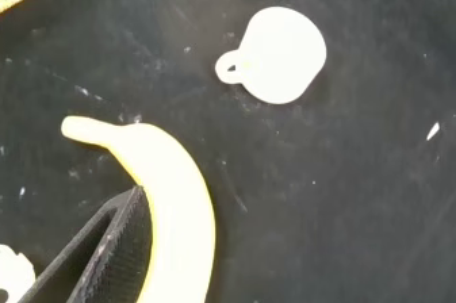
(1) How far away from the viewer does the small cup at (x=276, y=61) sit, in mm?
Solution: Approximately 281 mm
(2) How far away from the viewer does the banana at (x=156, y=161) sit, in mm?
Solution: Approximately 246 mm
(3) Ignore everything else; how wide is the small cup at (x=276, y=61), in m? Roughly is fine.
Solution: Approximately 0.05 m
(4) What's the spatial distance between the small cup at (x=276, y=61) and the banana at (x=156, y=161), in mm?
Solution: Approximately 103 mm
